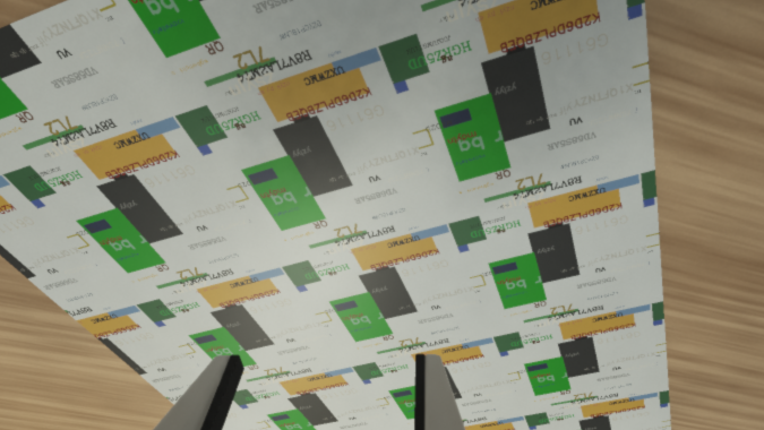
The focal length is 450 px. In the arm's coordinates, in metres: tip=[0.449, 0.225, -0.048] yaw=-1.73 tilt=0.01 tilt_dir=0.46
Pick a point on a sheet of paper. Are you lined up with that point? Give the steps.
Sheet of paper: pixel (346, 178)
Going straight down, the gripper lands at: (349, 261)
Offset right in the picture: about 0.002 m
Offset up in the picture: about 0.034 m
Picture right, in the arm's axes = (cos(yaw), sin(yaw)) = (cos(-1.73), sin(-1.73)) = (-0.159, -0.987)
Picture up, in the arm's axes = (-sin(yaw), cos(yaw)) = (0.987, -0.159)
Move = offset right * picture right + offset up * picture up = 0.002 * (-0.159, -0.987) + 0.034 * (0.987, -0.159) = (0.033, -0.007) m
Goal = tip + move = (0.449, 0.225) + (0.033, -0.007) = (0.482, 0.218) m
Distance to move = sqrt(0.033^2 + (-0.007)^2) = 0.034 m
Lined up (within 0.02 m)? 0.034 >= 0.02, so no
